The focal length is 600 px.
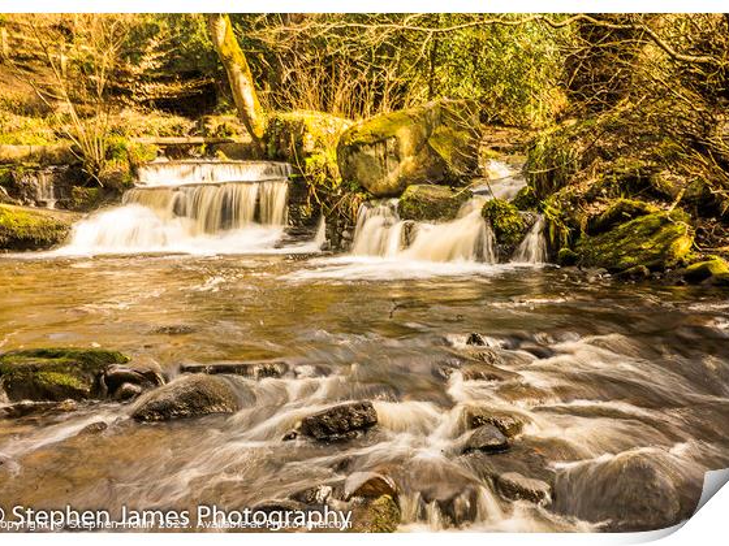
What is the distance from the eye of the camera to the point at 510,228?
14.4 ft

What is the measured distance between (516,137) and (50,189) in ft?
10.8

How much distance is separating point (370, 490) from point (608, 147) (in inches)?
104

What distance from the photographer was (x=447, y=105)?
14.3 ft

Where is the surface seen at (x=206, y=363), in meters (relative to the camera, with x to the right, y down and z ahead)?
(-0.82, 0.47, 3.13)

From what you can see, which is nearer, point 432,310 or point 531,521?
point 531,521

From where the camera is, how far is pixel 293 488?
2522 millimetres

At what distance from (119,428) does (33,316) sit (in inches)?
40.1

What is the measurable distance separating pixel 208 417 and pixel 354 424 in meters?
0.69

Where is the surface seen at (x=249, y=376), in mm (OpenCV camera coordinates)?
(-591, 531, 3096)

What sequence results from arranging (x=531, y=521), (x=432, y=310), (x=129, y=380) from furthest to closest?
1. (x=432, y=310)
2. (x=129, y=380)
3. (x=531, y=521)

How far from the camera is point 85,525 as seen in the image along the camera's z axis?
2.51m

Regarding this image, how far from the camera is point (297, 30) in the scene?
139 inches

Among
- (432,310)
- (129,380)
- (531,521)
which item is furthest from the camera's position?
(432,310)

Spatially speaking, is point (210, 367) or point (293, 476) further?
point (210, 367)

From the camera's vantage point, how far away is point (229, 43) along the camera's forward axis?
13.2 feet

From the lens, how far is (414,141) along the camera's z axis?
488 cm

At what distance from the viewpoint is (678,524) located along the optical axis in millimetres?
2610

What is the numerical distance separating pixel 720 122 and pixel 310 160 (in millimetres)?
3181

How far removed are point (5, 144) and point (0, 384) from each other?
155 cm

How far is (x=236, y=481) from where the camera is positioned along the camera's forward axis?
259 centimetres

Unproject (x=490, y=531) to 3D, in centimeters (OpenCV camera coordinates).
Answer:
(51, 104, 241)

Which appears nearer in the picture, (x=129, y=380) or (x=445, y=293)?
(x=129, y=380)
